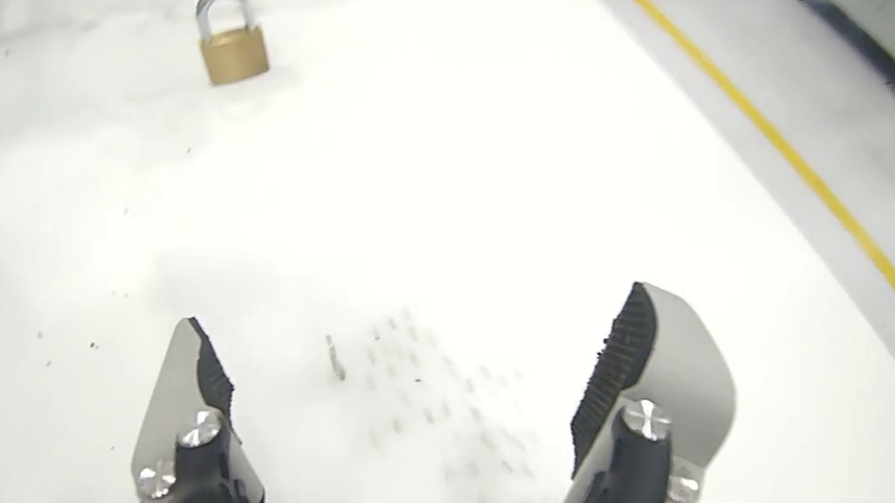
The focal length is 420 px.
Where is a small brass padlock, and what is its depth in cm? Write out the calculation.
Pixel: (236, 55)
Edges: (200, 40), (257, 25)
Size in pixels = √((257 − 200)² + (40 − 25)²) = 59 px
True size ≈ 4.1 cm
Depth = focal length × true size ÷ size in pixels = 420 × 4.1 ÷ 59 = 29.2 cm
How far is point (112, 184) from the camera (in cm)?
25.9
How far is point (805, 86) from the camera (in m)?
1.672
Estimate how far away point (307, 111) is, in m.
0.301
